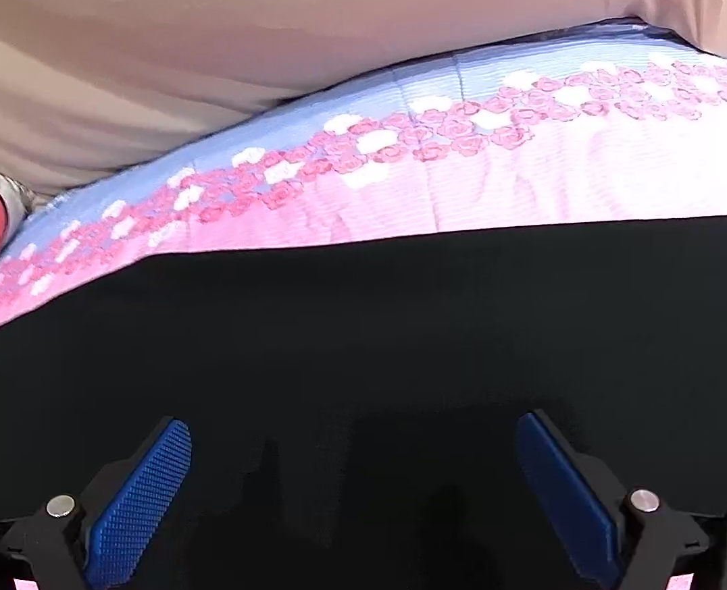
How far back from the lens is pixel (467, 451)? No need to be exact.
I'd estimate 14 cm.
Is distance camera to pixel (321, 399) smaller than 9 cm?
no
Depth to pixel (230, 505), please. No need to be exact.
Approximately 15 cm.
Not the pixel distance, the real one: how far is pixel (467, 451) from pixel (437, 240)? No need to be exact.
That's roughly 11 cm.
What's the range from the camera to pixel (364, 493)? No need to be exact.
14 cm, roughly.
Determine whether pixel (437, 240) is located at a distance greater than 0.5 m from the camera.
no
